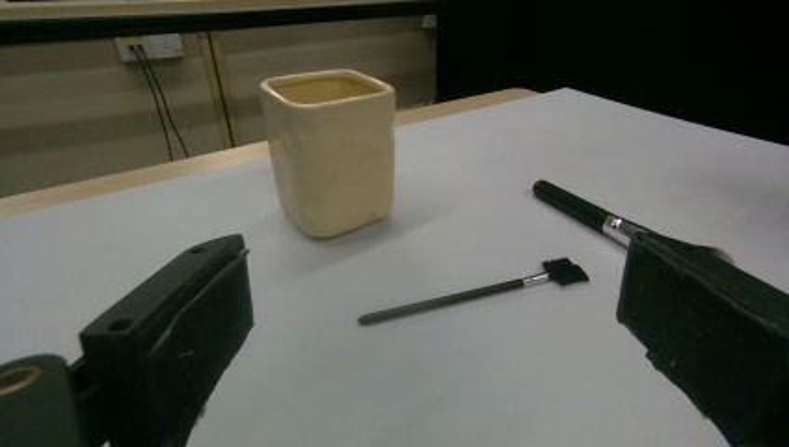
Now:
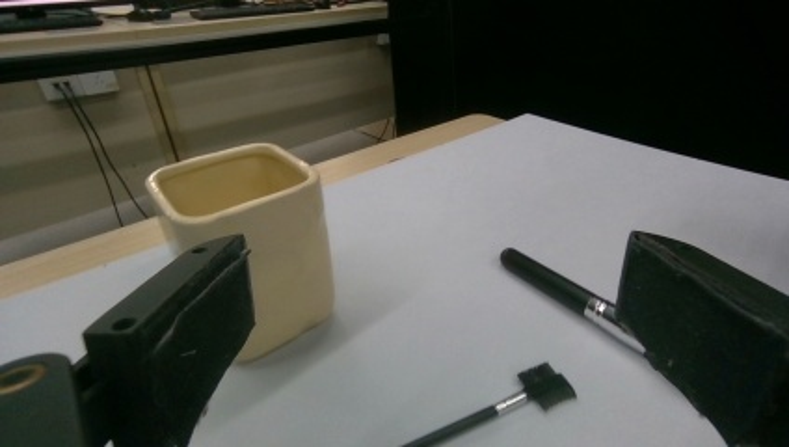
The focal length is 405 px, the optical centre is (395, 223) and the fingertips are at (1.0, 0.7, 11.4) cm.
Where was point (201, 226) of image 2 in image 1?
[309, 110]
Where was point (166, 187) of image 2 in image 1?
[278, 90]
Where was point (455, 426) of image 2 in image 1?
[490, 288]
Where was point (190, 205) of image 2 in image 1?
[298, 99]
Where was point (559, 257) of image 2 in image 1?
[584, 193]
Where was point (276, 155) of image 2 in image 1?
[356, 78]
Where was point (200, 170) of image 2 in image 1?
[297, 83]
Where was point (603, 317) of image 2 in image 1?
[618, 230]
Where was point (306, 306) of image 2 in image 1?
[372, 201]
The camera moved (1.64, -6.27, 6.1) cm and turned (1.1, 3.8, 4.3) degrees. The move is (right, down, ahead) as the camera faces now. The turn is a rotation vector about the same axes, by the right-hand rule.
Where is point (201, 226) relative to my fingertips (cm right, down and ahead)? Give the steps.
Same point in image 1: (309, 110)
Lens distortion: small
Without the rotation = (309, 110) rotated by (-1.1, -3.8, -4.3) degrees = (273, 124)
Parallax in y = 124 − 226 = -102 px
Pixels from centre = 124 − 223 = -99 px
Depth = (focal length × move down − pixels from centre × move ahead) / parallax = (405 × (-6.27) − (-99) × 6.1) / (-102) = (-2539.35 − (-603.9)) / (-102) = -1935.45 / (-102) = 19.0 cm
Right of the camera = (x − centre x) × depth / focal length = (201 − 395) × 19.0 / 405 = -9.1 cm
Down from the camera = (y − centre y) × depth / focal length = (226 − 223) × 19.0 / 405 = 0.1 cm
From the fingertips = (right, down, depth) − fingertips = (-9.1, 0.1, 19.0) − (1.0, 0.7, 11.4) = (-10.1, -0.6, 7.6) cm
Between the fingers? no
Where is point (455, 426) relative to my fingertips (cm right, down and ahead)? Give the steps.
Same point in image 1: (490, 288)
Lens distortion: small
Without the rotation = (490, 288) rotated by (-1.1, -3.8, -4.3) degrees = (467, 289)
Parallax in y = 289 − 426 = -137 px
Pixels from centre = 289 − 223 = 66 px
Depth = (focal length × move down − pixels from centre × move ahead) / parallax = (405 × (-6.27) − 66 × 6.1) / (-137) = (-2539.35 − 402.6) / (-137) = -2941.95 / (-137) = 21.5 cm
Right of the camera = (x − centre x) × depth / focal length = (455 − 395) × 21.5 / 405 = 3.2 cm
Down from the camera = (y − centre y) × depth / focal length = (426 − 223) × 21.5 / 405 = 10.8 cm
From the fingertips = (right, down, depth) − fingertips = (3.2, 10.8, 21.5) − (1.0, 0.7, 11.4) = (2.2, 10.1, 10.1) cm
Between the fingers? no
